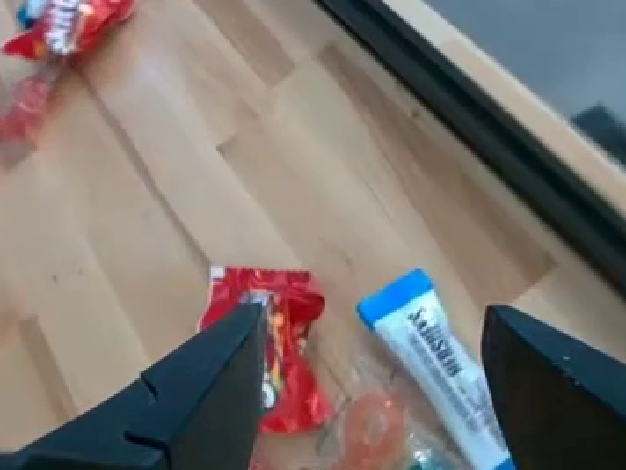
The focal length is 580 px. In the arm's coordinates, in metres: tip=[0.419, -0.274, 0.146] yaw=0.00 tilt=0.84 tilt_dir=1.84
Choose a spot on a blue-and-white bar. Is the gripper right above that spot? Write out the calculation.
Blue-and-white bar: pixel (438, 379)
Spot straight below the gripper: (456, 424)
Gap right in the picture ≈ -0.005 m
Gap up in the picture ≈ 0.018 m
Picture right, in the arm's axes = (cos(yaw), sin(yaw)) = (cos(0.00), sin(0.00)) = (1.000, 0.000)
Picture up, in the arm's axes = (-sin(yaw), cos(yaw)) = (0.000, 1.000)
Move = gap right · picture right + gap up · picture up = -0.005 · (1.000, 0.000) + 0.018 · (0.000, 1.000) = (-0.005, 0.018) m
Goal = tip + move = (0.419, -0.274) + (-0.005, 0.018) = (0.414, -0.256) m
Distance to move = √((-0.005)² + 0.018²) = 0.019 m
Lined up (within 0.02 m)? 0.019 < 0.02, so yes
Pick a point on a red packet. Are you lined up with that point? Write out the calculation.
Red packet: pixel (276, 335)
Spot straight below the gripper: (456, 424)
Gap right in the picture ≈ -0.070 m
Gap up in the picture ≈ 0.038 m
Picture right, in the arm's axes = (cos(yaw), sin(yaw)) = (cos(0.00), sin(0.00)) = (1.000, 0.000)
Picture up, in the arm's axes = (-sin(yaw), cos(yaw)) = (0.000, 1.000)
Move = gap right · picture right + gap up · picture up = -0.070 · (1.000, 0.000) + 0.038 · (0.000, 1.000) = (-0.070, 0.038) m
Goal = tip + move = (0.419, -0.274) + (-0.070, 0.038) = (0.349, -0.236) m
Distance to move = √((-0.070)² + 0.038²) = 0.080 m
Lined up (within 0.02 m)? 0.080 ≥ 0.02, so no
